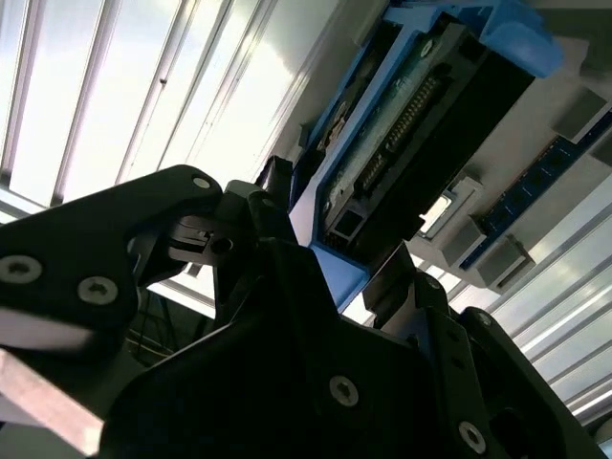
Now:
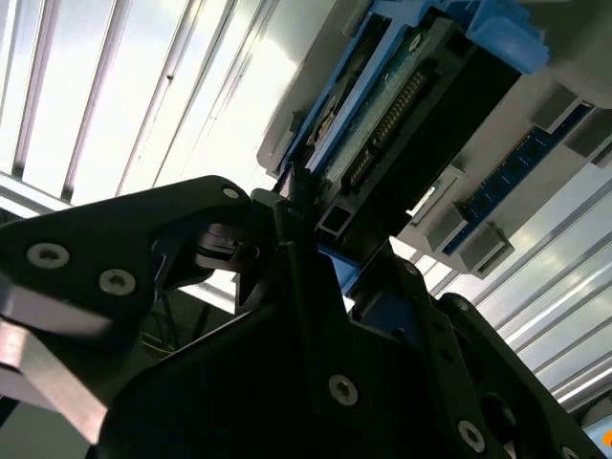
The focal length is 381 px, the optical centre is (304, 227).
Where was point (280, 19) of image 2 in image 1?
[279, 21]
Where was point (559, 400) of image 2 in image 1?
[573, 413]
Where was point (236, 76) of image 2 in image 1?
[233, 79]
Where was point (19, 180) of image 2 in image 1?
[6, 188]
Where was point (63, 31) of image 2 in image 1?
[49, 32]
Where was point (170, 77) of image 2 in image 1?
[163, 82]
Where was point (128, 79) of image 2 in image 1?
[119, 83]
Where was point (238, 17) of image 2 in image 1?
[235, 18]
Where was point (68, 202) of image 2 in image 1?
hidden
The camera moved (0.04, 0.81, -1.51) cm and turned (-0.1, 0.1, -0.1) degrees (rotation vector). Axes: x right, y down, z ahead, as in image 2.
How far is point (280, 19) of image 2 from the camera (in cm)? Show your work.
Match in image 1: (279, 21)
Lens distortion: small
Without the rotation = (279, 21) rotated by (0.1, -0.1, 0.1) degrees = (279, 20)
Disparity in x = 279 - 280 = -1 px, too small to triangulate
Depth by eye ≈ 24.0 cm
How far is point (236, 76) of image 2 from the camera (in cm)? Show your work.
Match in image 1: (233, 79)
Lens distortion: small
Without the rotation = (233, 79) rotated by (0.1, -0.1, 0.1) degrees = (233, 78)
Disparity in x = 233 - 236 = -3 px, too small to triangulate
Depth by eye ≈ 25.9 cm
